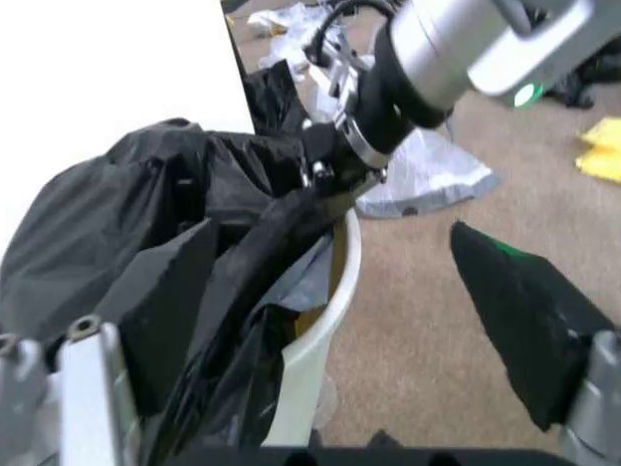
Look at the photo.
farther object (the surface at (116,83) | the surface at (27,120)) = surface at (116,83)
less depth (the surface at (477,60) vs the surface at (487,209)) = surface at (477,60)
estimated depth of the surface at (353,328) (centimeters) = 55.8
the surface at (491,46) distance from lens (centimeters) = 18.3
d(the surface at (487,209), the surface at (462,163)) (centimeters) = 11.0
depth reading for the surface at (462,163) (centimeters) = 70.5
